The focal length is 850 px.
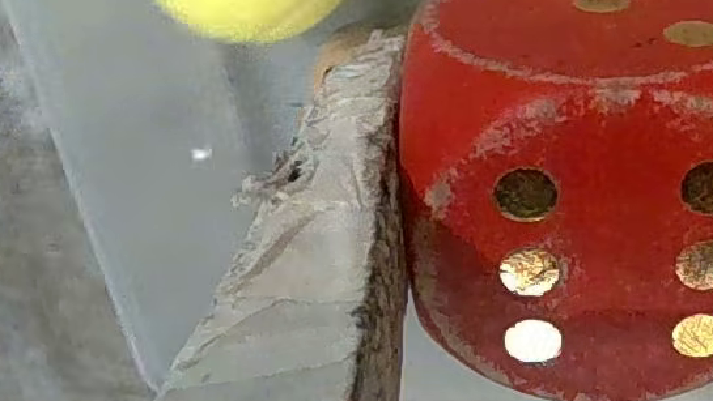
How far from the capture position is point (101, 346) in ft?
1.301

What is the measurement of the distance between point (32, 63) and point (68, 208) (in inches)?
2.39

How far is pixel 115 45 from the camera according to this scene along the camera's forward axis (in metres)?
0.332

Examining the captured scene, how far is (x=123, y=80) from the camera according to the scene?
33.7cm

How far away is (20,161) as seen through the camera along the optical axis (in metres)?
0.370

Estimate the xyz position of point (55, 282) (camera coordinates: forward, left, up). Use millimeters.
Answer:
(390, 124, -33)

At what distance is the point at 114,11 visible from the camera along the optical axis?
32.6cm

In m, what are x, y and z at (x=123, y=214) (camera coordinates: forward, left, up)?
(0.364, 0.091, -0.005)

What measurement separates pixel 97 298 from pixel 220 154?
0.094 metres

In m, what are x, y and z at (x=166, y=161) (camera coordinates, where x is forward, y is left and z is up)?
(0.346, 0.071, 0.016)

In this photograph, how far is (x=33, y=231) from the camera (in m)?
0.382

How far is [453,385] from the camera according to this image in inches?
13.49

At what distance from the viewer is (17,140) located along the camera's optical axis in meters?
0.366

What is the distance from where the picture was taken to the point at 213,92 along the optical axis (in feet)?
1.069
